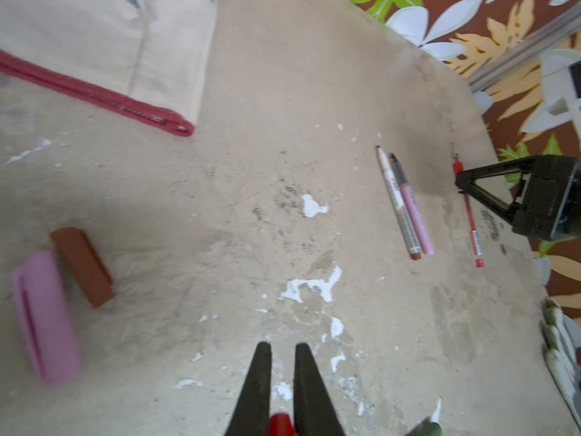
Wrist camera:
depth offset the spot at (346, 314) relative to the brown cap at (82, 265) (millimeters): 103
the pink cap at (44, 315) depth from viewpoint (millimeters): 125
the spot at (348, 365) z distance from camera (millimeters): 227
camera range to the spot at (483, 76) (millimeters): 672
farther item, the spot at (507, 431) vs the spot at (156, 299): spot at (507, 431)
